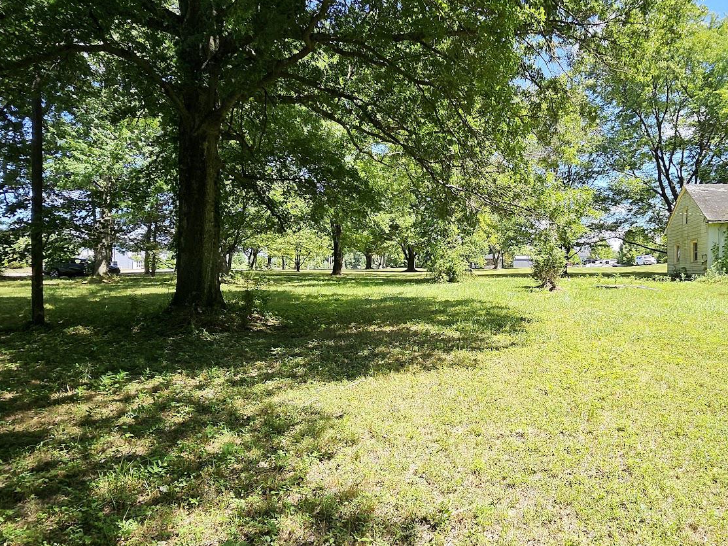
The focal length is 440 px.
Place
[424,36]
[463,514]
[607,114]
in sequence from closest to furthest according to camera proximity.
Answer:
[463,514], [424,36], [607,114]

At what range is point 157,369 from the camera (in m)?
7.32

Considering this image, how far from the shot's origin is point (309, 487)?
363 centimetres

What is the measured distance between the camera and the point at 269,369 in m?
7.23

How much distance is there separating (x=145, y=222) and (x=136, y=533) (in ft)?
38.7

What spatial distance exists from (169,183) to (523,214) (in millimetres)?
9104

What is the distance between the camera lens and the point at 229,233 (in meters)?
13.4

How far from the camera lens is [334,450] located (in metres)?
4.24

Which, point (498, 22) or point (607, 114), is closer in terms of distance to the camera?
point (498, 22)

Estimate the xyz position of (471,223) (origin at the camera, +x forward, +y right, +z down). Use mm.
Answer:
(10802, 2898, -1235)

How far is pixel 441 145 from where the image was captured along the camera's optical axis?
10.2m

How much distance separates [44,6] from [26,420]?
644 cm

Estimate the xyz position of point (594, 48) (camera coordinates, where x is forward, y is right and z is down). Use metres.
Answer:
(7.92, 4.60, -4.39)

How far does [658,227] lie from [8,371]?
3587 cm

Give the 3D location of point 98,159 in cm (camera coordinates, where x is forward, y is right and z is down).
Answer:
(2418, -1130, -503)

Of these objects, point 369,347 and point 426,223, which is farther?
point 426,223

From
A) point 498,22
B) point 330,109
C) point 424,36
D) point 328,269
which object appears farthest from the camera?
point 328,269

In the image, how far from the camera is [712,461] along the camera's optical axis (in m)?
3.12

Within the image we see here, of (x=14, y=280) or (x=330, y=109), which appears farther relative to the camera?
(x=14, y=280)

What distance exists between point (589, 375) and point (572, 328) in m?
3.64

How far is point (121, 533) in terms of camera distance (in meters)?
3.27

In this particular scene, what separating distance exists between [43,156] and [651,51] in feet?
40.0

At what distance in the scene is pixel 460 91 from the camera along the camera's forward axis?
304 inches
